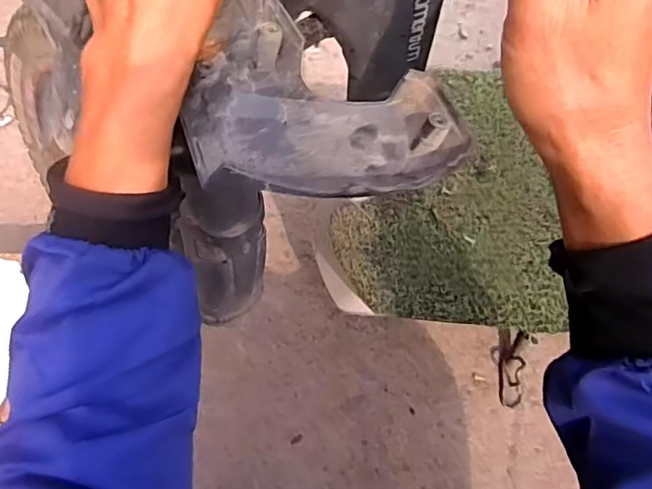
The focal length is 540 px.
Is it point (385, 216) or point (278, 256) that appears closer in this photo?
point (385, 216)

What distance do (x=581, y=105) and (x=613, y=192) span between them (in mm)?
41

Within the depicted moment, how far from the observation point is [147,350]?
0.931ft

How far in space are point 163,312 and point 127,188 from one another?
7.0cm

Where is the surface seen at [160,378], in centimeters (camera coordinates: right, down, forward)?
(-9.2, 7.4, 28.7)

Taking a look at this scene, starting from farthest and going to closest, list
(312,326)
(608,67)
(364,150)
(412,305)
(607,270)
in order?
(312,326) > (412,305) > (364,150) > (607,270) > (608,67)

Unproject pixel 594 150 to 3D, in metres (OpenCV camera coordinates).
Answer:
(0.117, -0.041, 0.254)

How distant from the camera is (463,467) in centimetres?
73.3

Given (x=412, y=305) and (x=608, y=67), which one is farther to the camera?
(x=412, y=305)

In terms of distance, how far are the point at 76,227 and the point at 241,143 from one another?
10.1 centimetres

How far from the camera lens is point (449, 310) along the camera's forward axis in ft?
1.88

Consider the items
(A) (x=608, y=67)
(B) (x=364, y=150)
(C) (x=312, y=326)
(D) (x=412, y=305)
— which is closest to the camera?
(A) (x=608, y=67)

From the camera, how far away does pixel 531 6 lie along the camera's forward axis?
24.0cm

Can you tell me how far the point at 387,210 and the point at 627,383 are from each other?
0.33 meters

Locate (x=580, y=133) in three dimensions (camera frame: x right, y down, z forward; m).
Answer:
(0.110, -0.048, 0.252)

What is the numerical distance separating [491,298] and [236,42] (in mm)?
384

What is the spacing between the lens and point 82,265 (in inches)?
10.51

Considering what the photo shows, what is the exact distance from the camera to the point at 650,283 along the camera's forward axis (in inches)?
10.43

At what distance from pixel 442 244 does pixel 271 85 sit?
334 mm

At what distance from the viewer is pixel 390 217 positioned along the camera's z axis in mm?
576

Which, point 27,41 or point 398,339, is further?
point 398,339

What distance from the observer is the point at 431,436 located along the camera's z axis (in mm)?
746

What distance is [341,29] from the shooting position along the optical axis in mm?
384
